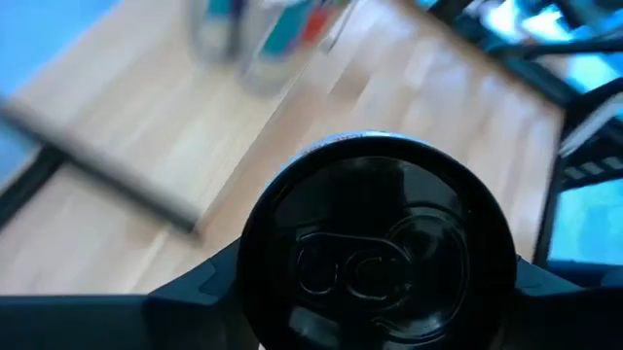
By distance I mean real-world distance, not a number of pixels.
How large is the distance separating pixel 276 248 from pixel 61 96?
12.65 inches

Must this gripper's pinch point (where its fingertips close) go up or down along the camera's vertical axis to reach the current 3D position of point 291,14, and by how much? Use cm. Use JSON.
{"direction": "up", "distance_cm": 14.8}

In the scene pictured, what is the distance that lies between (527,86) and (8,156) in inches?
36.54

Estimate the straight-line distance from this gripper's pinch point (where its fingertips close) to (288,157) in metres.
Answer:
0.388

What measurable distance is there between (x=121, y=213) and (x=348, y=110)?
14.88 inches

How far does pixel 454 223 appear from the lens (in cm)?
6.9

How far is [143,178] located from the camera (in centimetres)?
28.7

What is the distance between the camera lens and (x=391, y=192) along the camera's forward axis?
7.2 cm

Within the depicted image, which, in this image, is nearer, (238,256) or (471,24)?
(238,256)

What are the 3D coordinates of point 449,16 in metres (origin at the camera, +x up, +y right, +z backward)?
(0.348, 0.288, -0.667)

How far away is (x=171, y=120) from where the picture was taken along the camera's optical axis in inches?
12.12

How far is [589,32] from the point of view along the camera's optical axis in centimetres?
73.9

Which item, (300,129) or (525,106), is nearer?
(300,129)

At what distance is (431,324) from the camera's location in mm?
70

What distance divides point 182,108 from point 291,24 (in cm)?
13.9

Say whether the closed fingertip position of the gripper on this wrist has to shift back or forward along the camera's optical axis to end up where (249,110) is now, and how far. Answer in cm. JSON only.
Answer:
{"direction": "forward", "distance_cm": 22.4}

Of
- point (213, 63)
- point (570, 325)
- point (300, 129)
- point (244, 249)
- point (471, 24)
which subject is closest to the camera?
point (570, 325)

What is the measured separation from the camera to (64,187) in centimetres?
39.3

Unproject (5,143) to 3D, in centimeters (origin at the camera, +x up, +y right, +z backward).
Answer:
(4.3, -38.0, -38.4)

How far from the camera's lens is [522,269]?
69mm

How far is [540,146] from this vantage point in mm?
660

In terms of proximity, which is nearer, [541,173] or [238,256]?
[238,256]

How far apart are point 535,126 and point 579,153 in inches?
8.14

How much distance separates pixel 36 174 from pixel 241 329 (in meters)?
0.458

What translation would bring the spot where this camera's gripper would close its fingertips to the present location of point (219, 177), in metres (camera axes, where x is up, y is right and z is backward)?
(0.020, -0.102, -0.197)

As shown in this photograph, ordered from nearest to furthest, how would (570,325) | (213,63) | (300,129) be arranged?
(570,325), (213,63), (300,129)

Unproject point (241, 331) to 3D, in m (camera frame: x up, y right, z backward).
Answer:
(-0.034, -0.016, -0.070)
